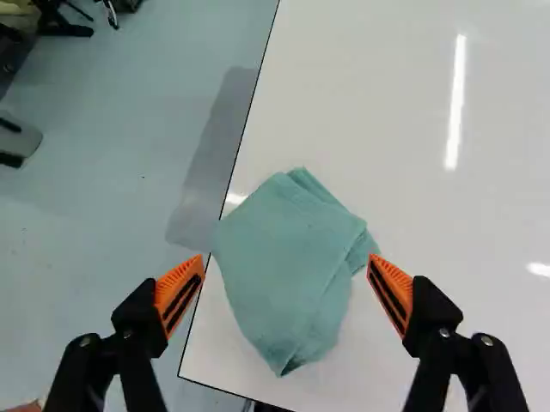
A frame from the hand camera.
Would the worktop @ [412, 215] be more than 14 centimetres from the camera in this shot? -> yes
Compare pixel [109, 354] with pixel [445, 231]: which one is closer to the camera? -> pixel [109, 354]
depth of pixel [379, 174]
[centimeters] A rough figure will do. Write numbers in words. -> twenty-nine centimetres
